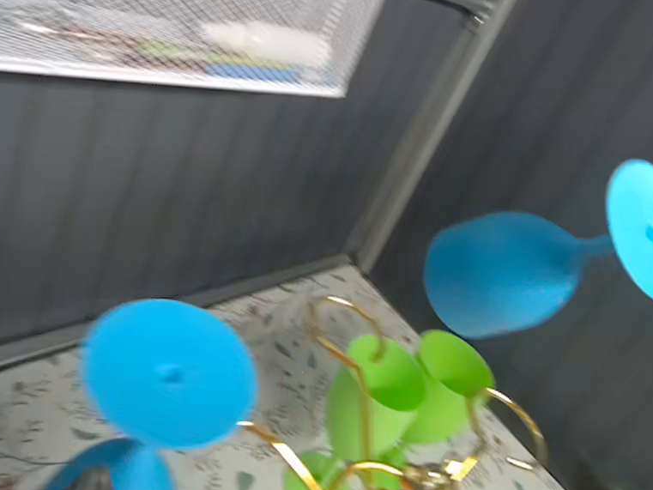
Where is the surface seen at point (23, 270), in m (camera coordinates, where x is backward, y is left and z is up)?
(-0.579, 0.294, -0.020)

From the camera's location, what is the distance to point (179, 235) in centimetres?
70.4

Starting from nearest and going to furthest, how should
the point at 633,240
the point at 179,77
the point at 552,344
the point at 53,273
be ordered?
the point at 633,240 < the point at 179,77 < the point at 53,273 < the point at 552,344

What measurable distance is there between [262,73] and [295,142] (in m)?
0.296

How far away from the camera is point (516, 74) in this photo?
81.2 cm

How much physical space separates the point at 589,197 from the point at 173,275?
55.8cm

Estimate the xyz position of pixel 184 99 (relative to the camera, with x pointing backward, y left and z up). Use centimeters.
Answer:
(-56.9, 14.1, 13.8)

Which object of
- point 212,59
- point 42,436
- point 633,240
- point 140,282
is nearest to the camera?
point 633,240

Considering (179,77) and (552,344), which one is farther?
(552,344)

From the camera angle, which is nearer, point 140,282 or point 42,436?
point 42,436

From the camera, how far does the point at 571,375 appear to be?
0.830 metres

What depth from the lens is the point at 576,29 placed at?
0.748 m

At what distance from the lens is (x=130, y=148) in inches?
22.31

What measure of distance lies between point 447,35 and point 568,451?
58.4cm

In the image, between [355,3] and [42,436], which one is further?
[42,436]

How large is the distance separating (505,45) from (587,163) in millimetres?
199

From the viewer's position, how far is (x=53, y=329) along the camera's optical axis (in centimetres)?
66.3

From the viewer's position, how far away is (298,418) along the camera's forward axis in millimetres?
689

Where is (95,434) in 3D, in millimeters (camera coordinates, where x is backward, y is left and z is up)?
(-574, 215, -161)

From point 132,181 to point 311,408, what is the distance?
321 mm

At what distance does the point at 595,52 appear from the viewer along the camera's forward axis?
0.736m

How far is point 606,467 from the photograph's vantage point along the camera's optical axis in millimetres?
817

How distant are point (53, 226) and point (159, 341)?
0.352 m
